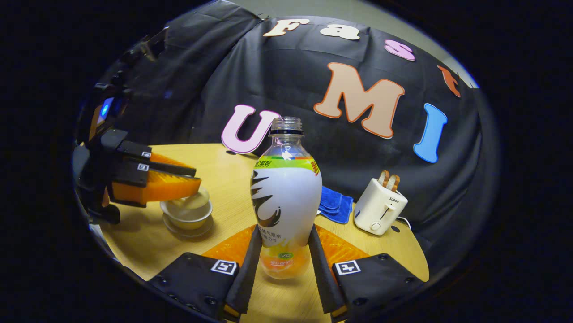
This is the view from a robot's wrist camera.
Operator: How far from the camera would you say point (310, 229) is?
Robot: 12 centimeters.
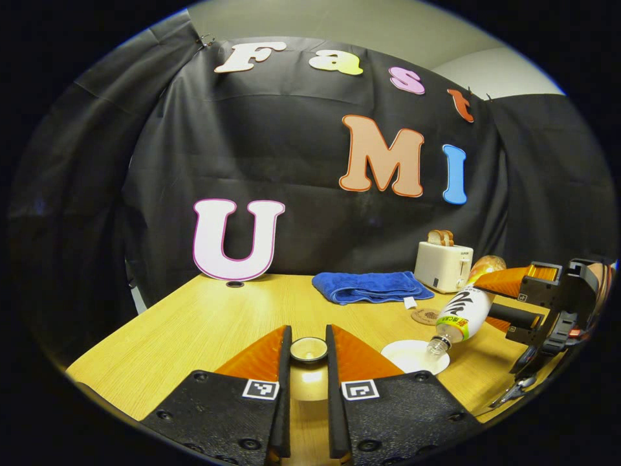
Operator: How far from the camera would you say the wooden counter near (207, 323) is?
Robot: 30 centimeters.
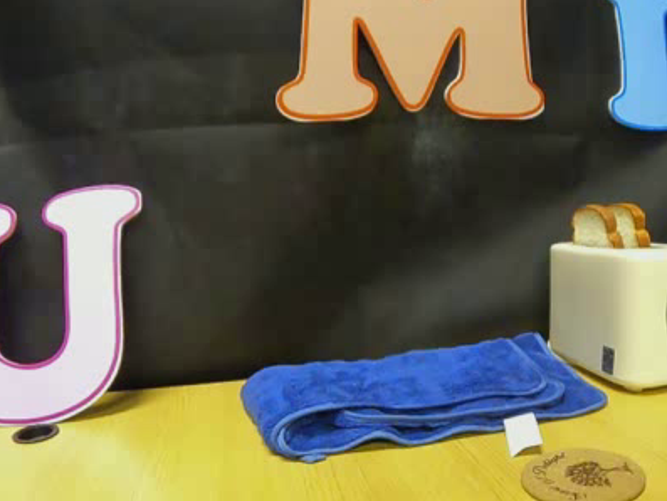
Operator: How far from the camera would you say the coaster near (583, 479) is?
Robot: 31 centimeters.
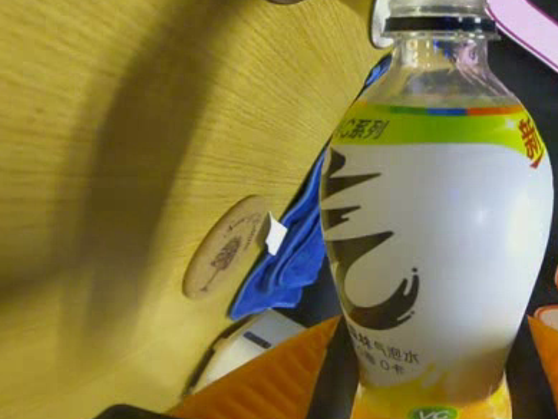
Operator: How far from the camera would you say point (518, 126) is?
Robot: 9 centimeters.
